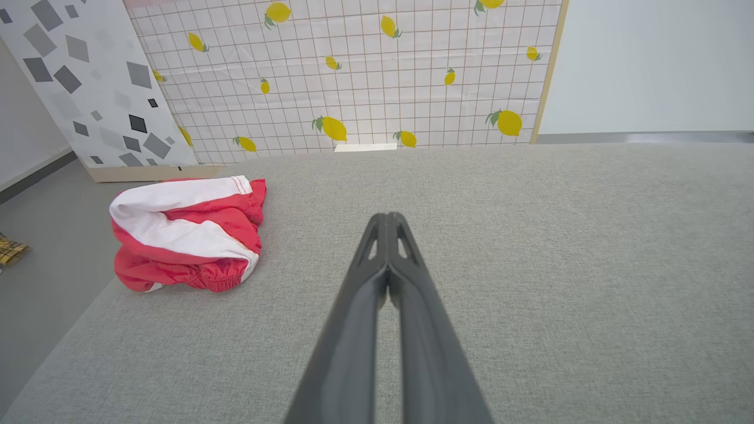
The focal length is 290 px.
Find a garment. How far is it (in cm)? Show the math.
Pixel: (187, 221)
Opposite edges: (186, 180), (193, 286)
Apparent span = sqrt((193 - 186)^2 + (286 - 180)^2) = 106 px
Actual span: about 10.9 cm
Distance = focal length * actual span / apparent span = 290 * 10.9 / 106 = 29.8 cm
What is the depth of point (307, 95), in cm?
93.3
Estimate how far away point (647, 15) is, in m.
0.830
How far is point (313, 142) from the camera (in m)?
1.040
